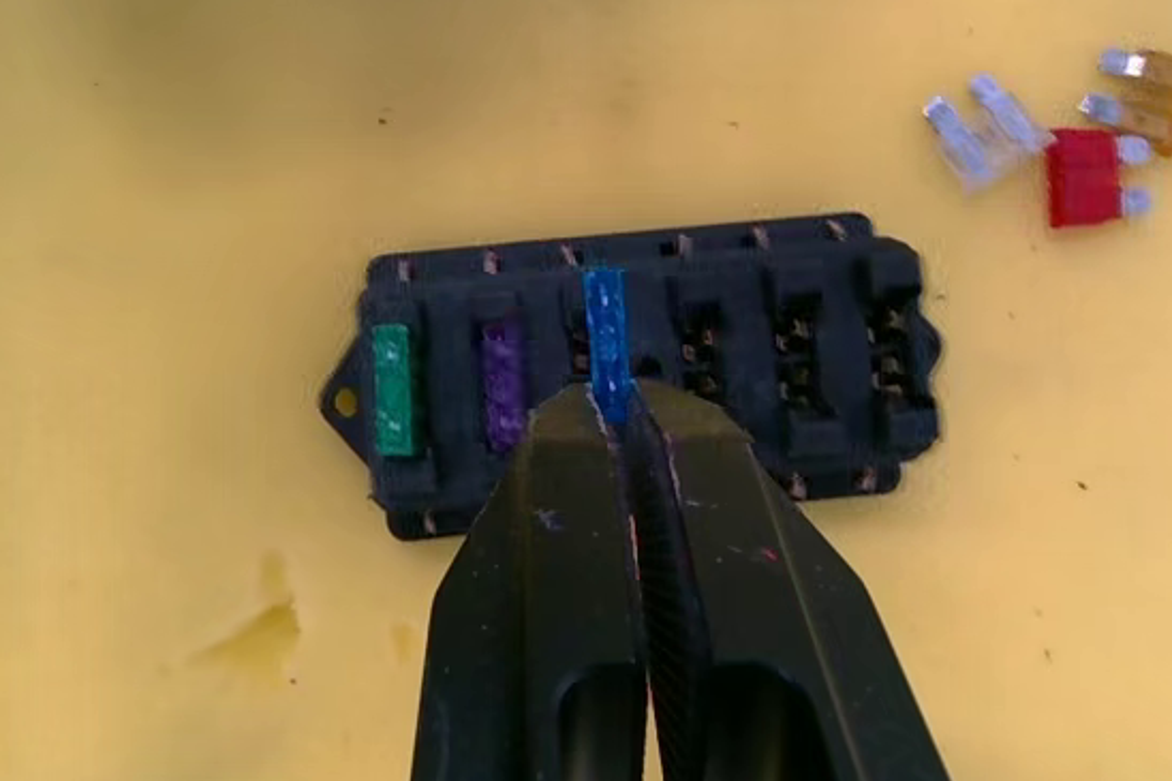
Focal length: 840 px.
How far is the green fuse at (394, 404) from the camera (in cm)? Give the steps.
Real span ≈ 2.3 cm
Opposite edges: (387, 323), (400, 457)
Span in pixels = √((400 - 387)² + (457 - 323)²) = 135 px
Depth = focal length · real span / span in pixels = 840 · 2.3 / 135 = 14.3 cm
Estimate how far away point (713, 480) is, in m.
0.073
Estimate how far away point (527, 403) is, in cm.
15.0
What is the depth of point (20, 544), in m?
0.163
